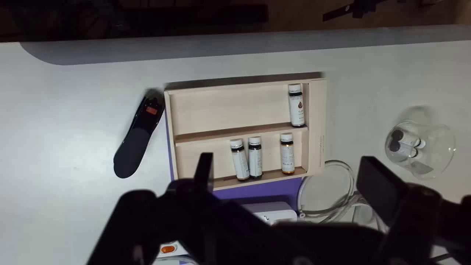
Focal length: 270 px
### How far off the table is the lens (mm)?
463 millimeters

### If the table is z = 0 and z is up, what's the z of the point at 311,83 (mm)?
27 millimeters

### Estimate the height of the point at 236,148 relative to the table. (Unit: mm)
19 millimeters

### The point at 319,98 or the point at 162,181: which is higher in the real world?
The point at 319,98

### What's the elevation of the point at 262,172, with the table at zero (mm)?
18 millimeters

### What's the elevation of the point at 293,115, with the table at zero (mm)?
16 millimeters

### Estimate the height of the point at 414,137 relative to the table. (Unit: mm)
38 millimeters

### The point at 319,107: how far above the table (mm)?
27 millimeters

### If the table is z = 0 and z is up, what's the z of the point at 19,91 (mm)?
0 millimeters

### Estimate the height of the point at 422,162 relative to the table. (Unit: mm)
46 millimeters

